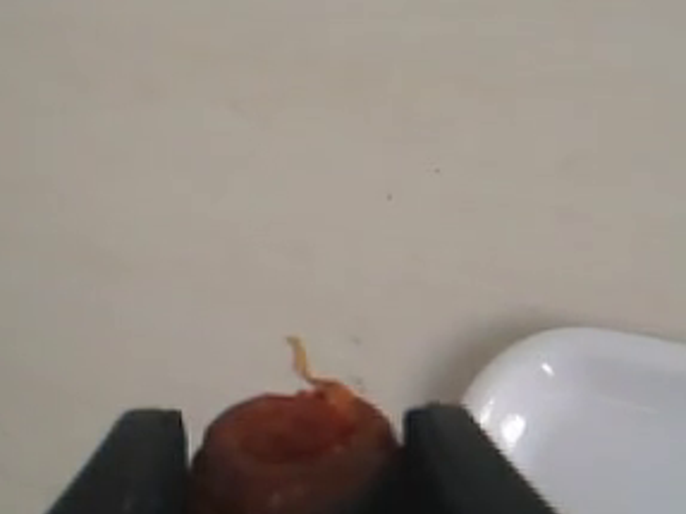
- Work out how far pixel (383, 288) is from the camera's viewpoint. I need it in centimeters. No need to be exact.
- 33 cm
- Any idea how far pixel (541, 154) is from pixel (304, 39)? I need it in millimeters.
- 97 mm
